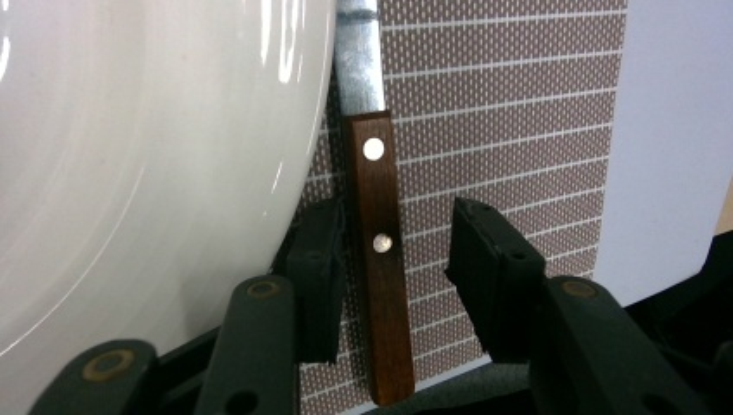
point 422,339 z distance from camera - 0.141m
depth at the knife located at 381,286 - 0.098m
depth at point 547,144 - 0.134m
point 194,267 observed depth - 0.070m
